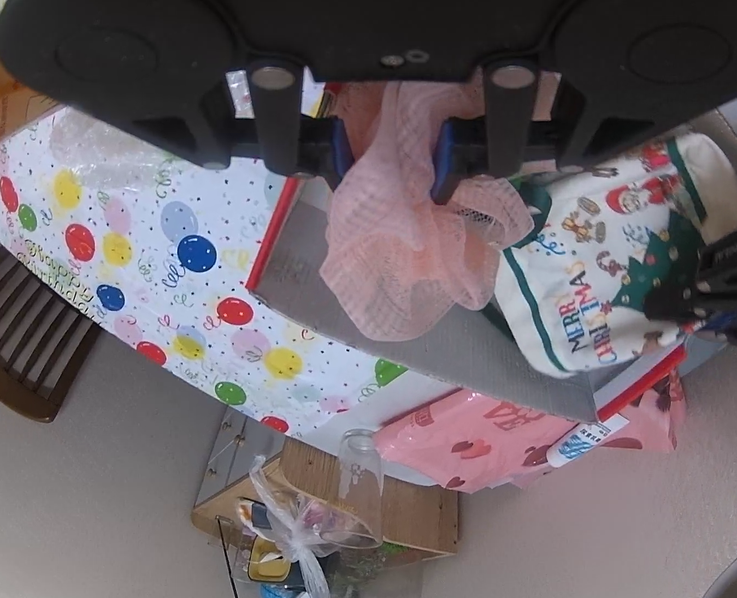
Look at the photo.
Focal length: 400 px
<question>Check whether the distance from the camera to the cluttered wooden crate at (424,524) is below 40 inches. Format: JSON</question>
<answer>{"answer": true}</answer>
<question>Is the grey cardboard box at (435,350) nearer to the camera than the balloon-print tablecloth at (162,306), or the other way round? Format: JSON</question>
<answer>{"answer": "grey cardboard box"}</answer>
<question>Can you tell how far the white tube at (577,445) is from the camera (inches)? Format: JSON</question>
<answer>{"answer_in": 18.1}</answer>
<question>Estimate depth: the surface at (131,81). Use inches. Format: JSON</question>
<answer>{"answer_in": 2.0}</answer>
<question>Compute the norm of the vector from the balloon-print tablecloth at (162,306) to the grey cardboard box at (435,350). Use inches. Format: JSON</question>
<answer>{"answer_in": 12.0}</answer>
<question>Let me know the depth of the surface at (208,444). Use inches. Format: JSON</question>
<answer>{"answer_in": 42.0}</answer>
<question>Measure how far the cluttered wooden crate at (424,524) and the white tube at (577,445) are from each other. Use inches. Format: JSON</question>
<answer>{"answer_in": 11.6}</answer>
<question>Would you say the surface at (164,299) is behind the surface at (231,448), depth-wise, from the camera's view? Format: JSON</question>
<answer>{"answer": false}</answer>
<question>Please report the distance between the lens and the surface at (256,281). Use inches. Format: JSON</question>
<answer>{"answer_in": 8.8}</answer>
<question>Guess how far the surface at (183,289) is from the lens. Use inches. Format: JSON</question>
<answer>{"answer_in": 15.2}</answer>
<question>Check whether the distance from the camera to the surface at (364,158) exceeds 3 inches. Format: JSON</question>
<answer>{"answer": true}</answer>
